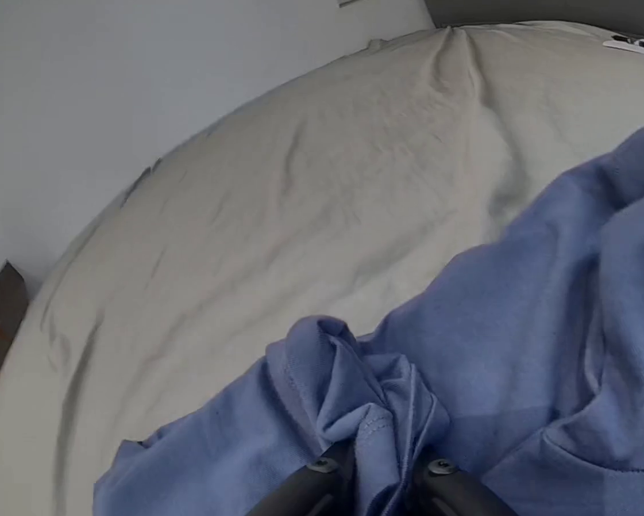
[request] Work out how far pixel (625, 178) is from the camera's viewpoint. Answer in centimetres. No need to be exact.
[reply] About 11 cm.
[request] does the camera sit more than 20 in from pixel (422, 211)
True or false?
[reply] false
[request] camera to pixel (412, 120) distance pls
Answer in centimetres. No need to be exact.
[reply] 33 cm or so.
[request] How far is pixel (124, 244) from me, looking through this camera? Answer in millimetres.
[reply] I'd estimate 572 mm.
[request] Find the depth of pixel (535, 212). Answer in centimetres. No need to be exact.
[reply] Close to 14 cm.
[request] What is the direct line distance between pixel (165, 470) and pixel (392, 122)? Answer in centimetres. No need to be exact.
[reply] About 37 cm apart.
